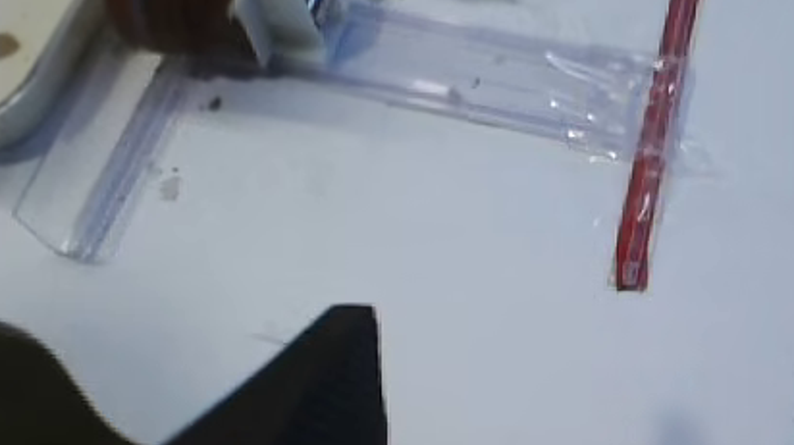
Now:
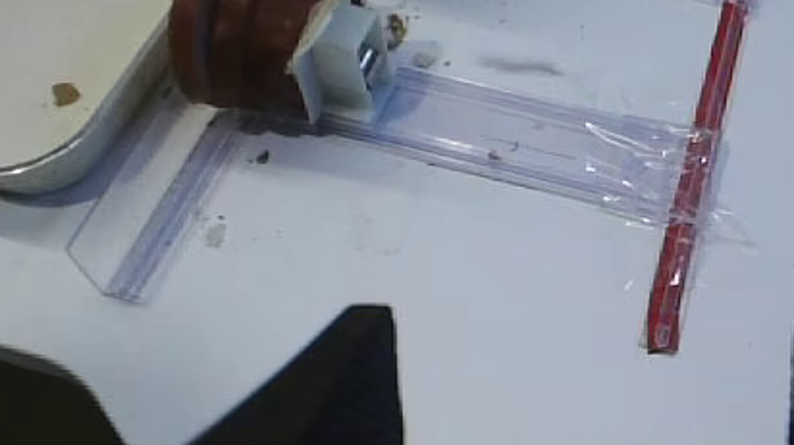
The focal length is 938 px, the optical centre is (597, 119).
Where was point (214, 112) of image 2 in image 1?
[160, 58]
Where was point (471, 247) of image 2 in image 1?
[434, 189]
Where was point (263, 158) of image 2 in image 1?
[214, 105]
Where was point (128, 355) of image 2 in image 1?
[89, 314]
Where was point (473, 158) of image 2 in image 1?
[433, 97]
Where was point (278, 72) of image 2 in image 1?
[220, 15]
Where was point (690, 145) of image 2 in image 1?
[656, 74]
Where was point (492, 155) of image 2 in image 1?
[452, 92]
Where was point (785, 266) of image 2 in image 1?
[754, 196]
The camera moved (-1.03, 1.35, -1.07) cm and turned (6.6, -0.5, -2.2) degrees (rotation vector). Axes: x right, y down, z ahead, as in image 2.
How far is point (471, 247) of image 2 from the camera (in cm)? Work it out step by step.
In image 1: (434, 189)
Lens distortion: small
Corrected for the turn = (434, 189) rotated by (-6.6, 0.5, 2.2) degrees = (435, 293)
Shift in y = 293 - 247 = 46 px
Pixels from centre = 293 - 119 = 174 px
Depth = (focal length × move down - pixels from centre × move ahead) / shift = (938 × 1.35 - 174 × (-1.07)) / 46 = (1266.3 - (-186.18)) / 46 = 1452.48 / 46 = 31.6 cm
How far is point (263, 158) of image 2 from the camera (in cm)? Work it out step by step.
In image 1: (214, 105)
Lens distortion: small
Corrected for the turn = (214, 105) rotated by (-6.6, 0.5, 2.2) degrees = (221, 199)
Shift in x = 221 - 263 = -42 px
Pixels from centre = 221 - 597 = -376 px
Depth = (focal length × move right - pixels from centre × move ahead) / shift = (938 × (-1.03) - (-376) × (-1.07)) / (-42) = (-966.14 - 402.32) / (-42) = -1368.46 / (-42) = 32.6 cm
